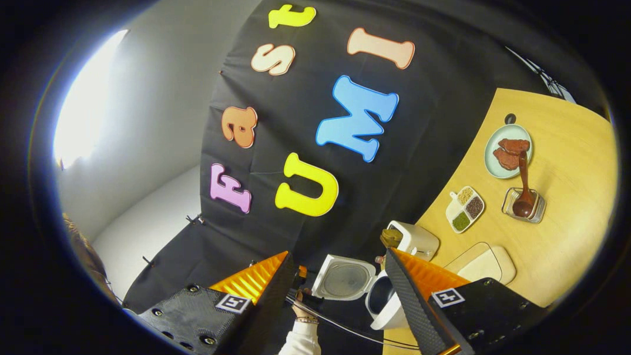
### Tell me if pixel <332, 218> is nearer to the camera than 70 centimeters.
No.

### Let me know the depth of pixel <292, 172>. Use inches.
Roughly 36.5 inches.

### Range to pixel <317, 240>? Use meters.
Maybe 1.045 meters.

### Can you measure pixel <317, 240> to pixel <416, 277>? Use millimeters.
About 1015 millimeters.

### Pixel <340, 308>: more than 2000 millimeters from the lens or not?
No.

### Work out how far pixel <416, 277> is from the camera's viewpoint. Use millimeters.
I'd say 91 millimeters.

